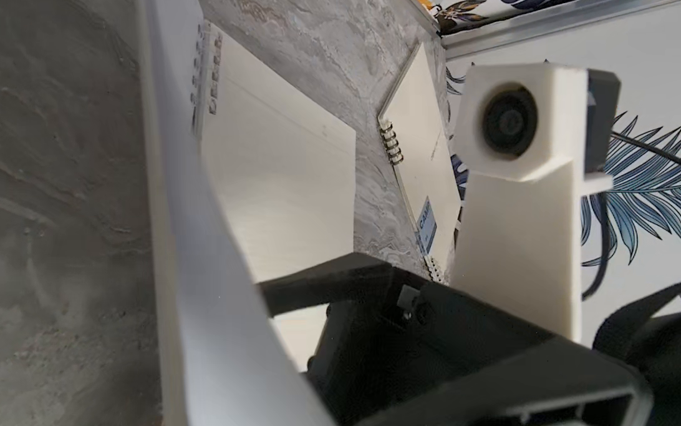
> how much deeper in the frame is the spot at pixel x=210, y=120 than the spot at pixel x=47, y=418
approx. 3.5 inches
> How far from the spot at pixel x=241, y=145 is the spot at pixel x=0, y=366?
approx. 6.6 inches
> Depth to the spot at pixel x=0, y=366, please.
approx. 6.4 inches
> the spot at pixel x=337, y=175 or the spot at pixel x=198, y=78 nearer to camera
the spot at pixel x=198, y=78
